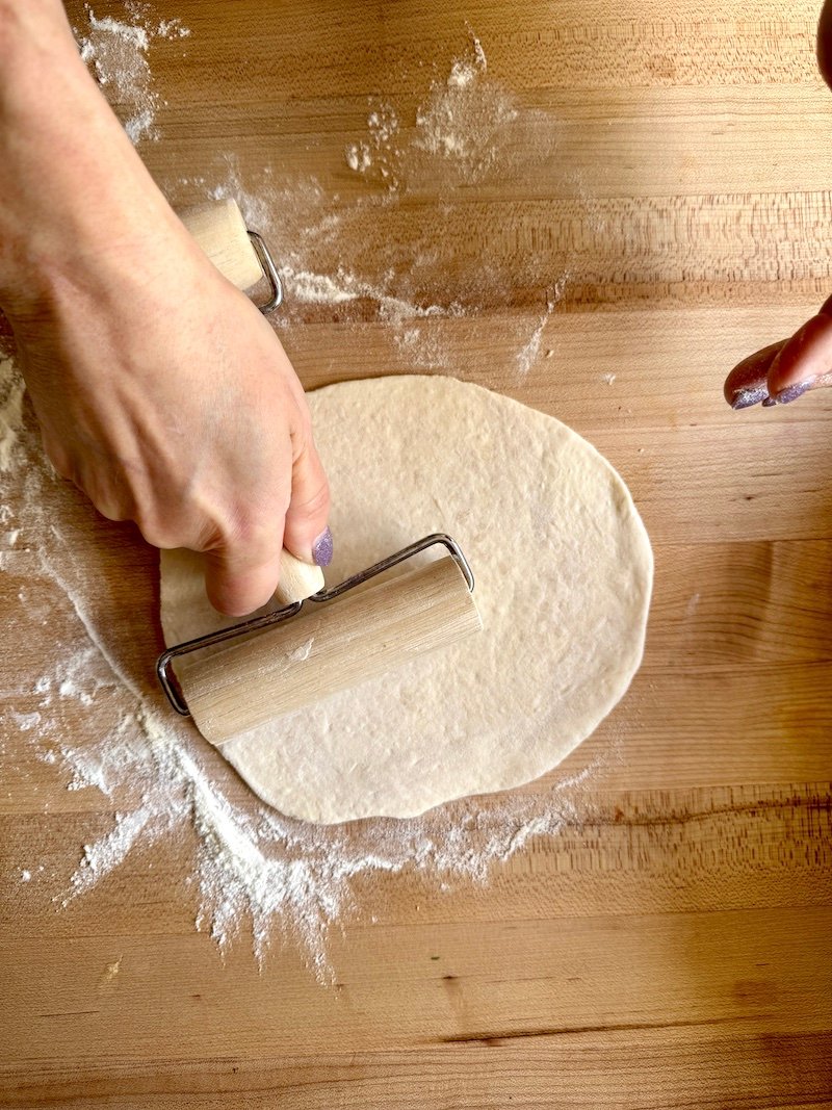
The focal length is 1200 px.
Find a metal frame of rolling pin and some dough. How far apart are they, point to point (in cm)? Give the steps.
Metal frame of rolling pin: at (294, 610), depth ≈ 43.9 cm
Dough: at (521, 593), depth ≈ 45.9 cm
Offset across the image ≈ 8.5 cm
Depth offset = 45.9 − 43.9 = 2.0 cm
Distance = √(offset across the image² + depth offset²) = √(8.5² + 2.0²) = 8.7 cm
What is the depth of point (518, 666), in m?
0.459
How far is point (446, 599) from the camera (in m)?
0.426
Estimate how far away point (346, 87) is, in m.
0.473
